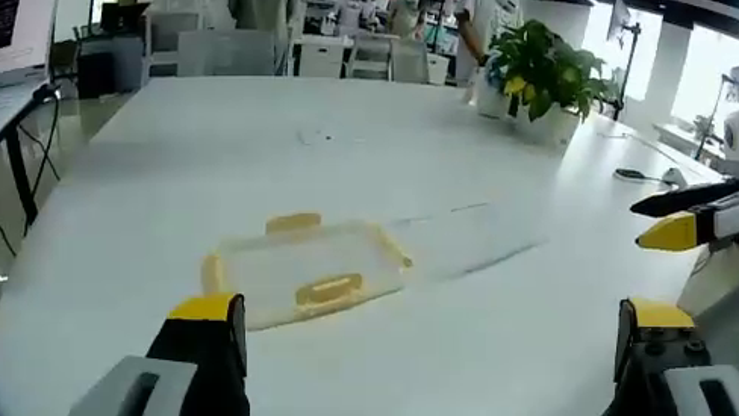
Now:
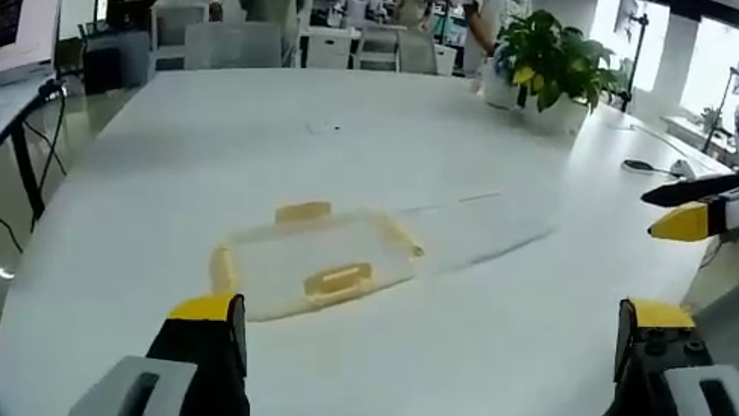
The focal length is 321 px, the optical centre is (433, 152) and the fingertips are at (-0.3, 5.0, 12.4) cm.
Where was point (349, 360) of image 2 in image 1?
[340, 369]
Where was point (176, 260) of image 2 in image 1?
[167, 268]
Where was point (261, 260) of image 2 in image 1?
[252, 270]
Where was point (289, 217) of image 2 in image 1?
[280, 227]
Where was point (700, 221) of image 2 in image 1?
[688, 231]
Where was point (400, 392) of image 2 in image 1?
[392, 400]
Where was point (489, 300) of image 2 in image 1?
[480, 310]
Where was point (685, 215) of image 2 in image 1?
[673, 225]
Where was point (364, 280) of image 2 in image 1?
[354, 291]
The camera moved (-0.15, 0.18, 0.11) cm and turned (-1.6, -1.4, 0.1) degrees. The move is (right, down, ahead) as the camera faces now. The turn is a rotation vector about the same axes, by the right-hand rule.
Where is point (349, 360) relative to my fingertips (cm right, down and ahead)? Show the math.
Same point in image 1: (340, 369)
Lens distortion: too large to triangulate
Depth by eye ≈ 19.1 cm
Right of the camera ≈ -6.1 cm
Down from the camera ≈ 15.1 cm
From the fingertips = (right, down, depth) - fingertips = (-6.1, 15.1, 19.1) - (-0.3, 5.0, 12.4) = (-5.8, 10.1, 6.7) cm
Between the fingers? no
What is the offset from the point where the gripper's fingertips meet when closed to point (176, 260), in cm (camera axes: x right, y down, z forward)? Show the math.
Same point in image 1: (167, 268)
Lens distortion: too large to triangulate
Depth by eye ≈ 21.6 cm
Right of the camera ≈ -24.2 cm
Down from the camera ≈ 10.2 cm
From the fingertips = (right, down, depth) - fingertips = (-24.2, 10.2, 21.6) - (-0.3, 5.0, 12.4) = (-23.9, 5.2, 9.2) cm
Between the fingers? no
